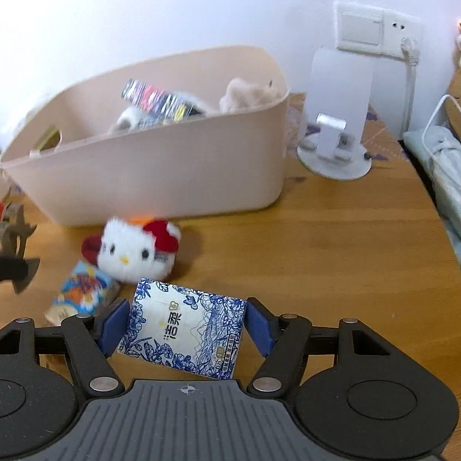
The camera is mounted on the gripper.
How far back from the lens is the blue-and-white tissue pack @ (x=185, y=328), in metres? 0.114 m
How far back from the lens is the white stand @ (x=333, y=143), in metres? 0.193 m
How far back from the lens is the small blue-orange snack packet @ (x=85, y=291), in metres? 0.180 m
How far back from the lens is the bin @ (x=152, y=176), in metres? 0.183 m
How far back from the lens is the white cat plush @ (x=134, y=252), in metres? 0.173 m
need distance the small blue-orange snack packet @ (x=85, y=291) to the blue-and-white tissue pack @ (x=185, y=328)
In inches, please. 3.9 in
